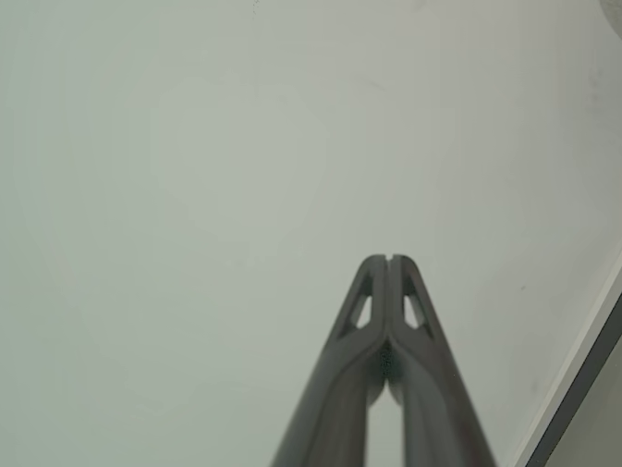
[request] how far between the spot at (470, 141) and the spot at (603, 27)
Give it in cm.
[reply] Best guess: 19.4cm.
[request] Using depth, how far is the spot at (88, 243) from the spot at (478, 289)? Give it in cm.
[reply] It comes to 53.9cm.
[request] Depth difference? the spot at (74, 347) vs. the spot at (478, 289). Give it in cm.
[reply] The spot at (74, 347) is farther by 12.0cm.
